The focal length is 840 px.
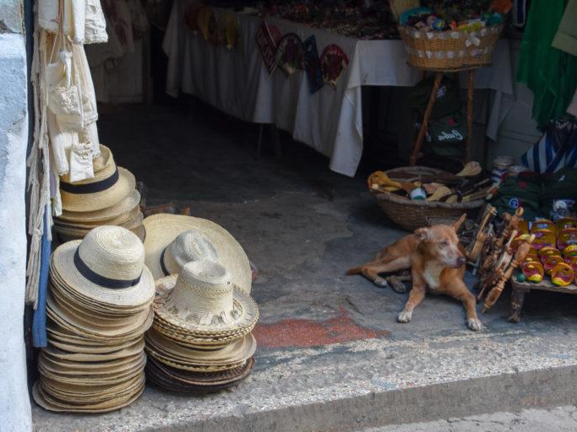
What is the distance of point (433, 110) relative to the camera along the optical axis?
21.4 ft

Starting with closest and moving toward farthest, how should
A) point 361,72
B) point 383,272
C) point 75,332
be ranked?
point 75,332 → point 383,272 → point 361,72

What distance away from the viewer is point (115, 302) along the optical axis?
3532mm

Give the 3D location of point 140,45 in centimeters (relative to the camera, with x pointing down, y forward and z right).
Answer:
(-212, 1050, -184)

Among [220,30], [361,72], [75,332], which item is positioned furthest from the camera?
[220,30]

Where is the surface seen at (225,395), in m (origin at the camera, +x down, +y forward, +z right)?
(0.82, 3.86, -0.29)

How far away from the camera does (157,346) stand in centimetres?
383

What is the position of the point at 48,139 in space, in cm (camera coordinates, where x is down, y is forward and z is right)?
(-32, 352, -100)

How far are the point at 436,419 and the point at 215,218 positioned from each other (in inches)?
107

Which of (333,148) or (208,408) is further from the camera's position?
(333,148)

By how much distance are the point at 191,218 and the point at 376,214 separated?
1.98 m

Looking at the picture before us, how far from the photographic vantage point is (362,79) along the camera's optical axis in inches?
251

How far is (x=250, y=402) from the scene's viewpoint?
381 centimetres

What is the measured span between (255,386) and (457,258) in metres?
1.44

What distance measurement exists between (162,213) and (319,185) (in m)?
2.10

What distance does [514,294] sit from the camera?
4654mm

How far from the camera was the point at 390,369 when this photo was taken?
163 inches

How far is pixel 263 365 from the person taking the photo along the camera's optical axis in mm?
4142

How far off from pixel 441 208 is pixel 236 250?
1.68 meters

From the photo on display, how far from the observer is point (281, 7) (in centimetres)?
808

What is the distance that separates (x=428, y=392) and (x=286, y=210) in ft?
8.91

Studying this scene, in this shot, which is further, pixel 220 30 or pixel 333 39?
pixel 220 30

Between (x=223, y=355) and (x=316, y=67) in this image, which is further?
(x=316, y=67)
